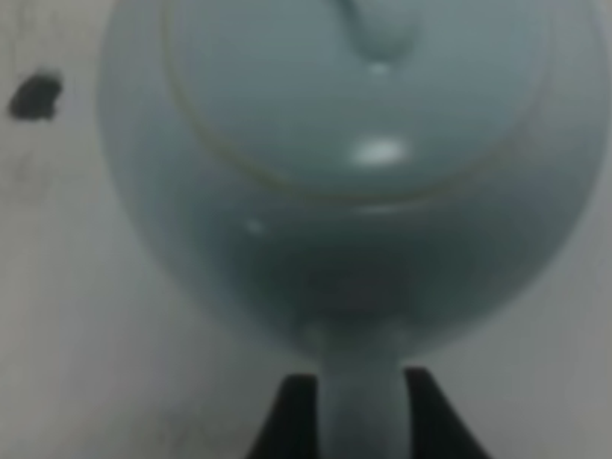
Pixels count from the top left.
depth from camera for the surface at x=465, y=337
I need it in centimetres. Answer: 26.3 centimetres
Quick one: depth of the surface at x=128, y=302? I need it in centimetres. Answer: 21.3 centimetres
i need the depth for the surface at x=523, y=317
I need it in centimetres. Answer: 27.5 centimetres
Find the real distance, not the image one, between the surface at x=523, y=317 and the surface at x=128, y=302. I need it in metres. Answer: 0.123 metres
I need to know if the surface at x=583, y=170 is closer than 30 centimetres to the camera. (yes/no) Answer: yes
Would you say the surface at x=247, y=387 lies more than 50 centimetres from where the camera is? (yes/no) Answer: no
